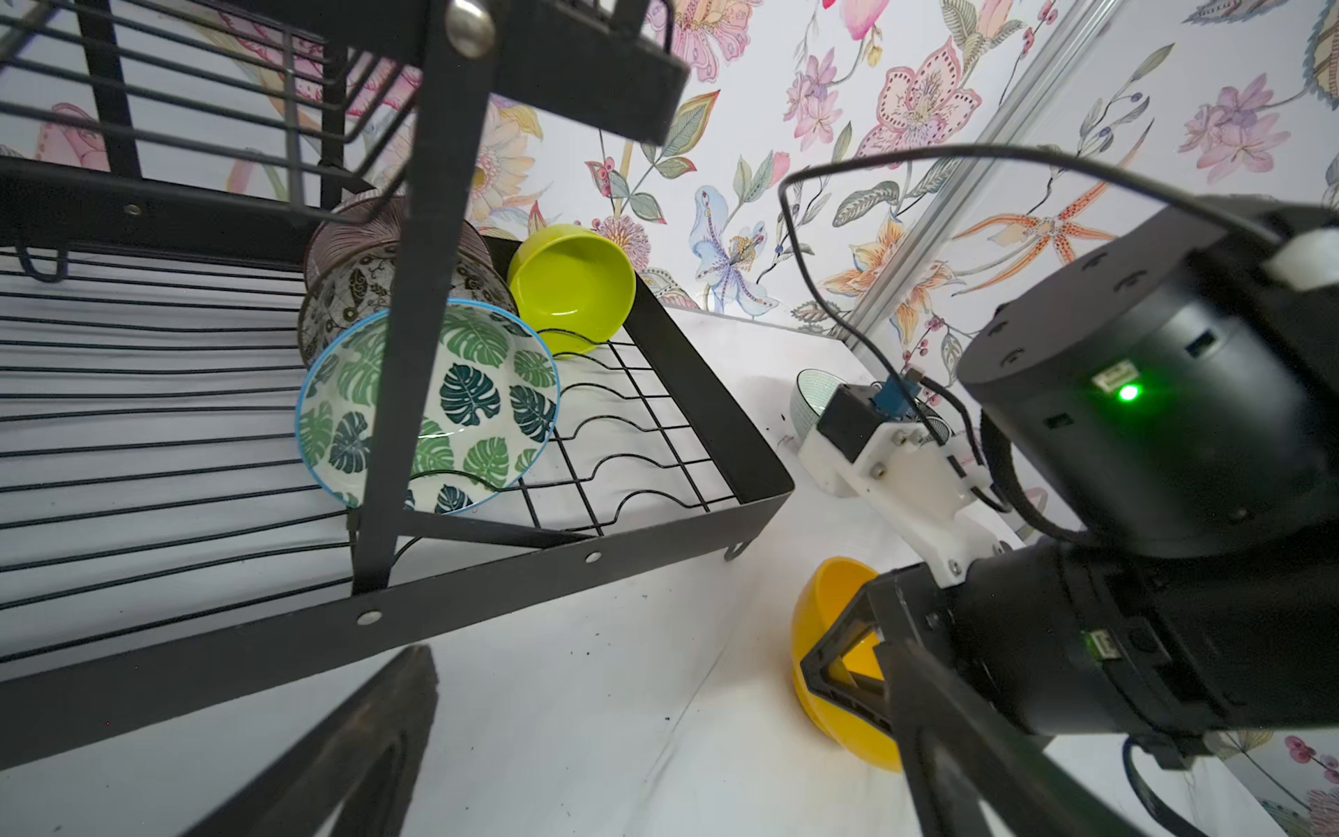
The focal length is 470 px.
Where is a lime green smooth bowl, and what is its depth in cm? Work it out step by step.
Position in the image: (569, 274)
Opposite edges: (528, 238), (616, 332)
Span in pixels = √((616 - 528)² + (332 - 238)²) = 129 px
Real span ≈ 11.2 cm
Depth = focal length × real span / span in pixels = 470 × 11.2 / 129 = 40.8 cm
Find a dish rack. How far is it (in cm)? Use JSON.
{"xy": [197, 582], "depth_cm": 20.8}
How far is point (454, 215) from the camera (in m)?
0.101
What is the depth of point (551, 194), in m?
0.523
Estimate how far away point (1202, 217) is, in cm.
10.7
